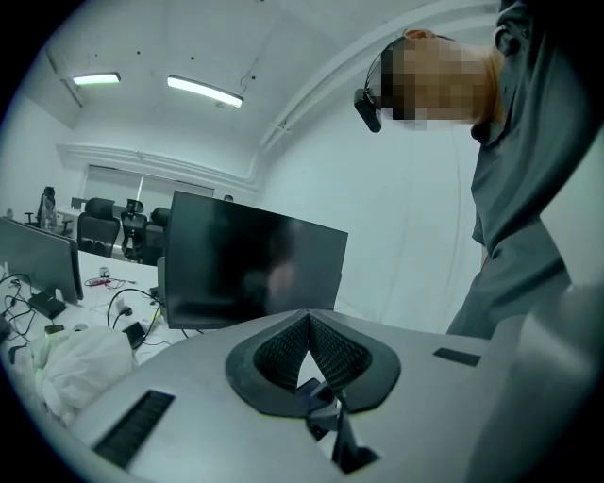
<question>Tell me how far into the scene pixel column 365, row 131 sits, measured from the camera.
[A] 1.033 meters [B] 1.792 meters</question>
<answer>[A] 1.033 meters</answer>
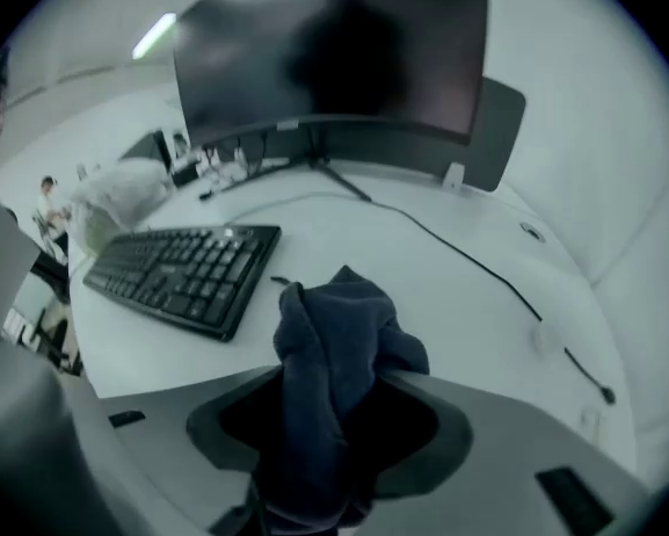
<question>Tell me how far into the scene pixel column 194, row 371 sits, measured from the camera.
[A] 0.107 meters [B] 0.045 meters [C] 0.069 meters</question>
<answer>[A] 0.107 meters</answer>
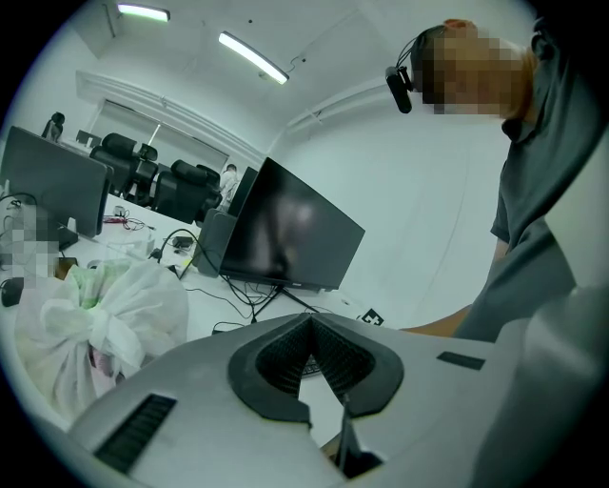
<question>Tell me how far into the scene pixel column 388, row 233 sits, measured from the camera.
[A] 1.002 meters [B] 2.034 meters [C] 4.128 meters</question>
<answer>[A] 1.002 meters</answer>
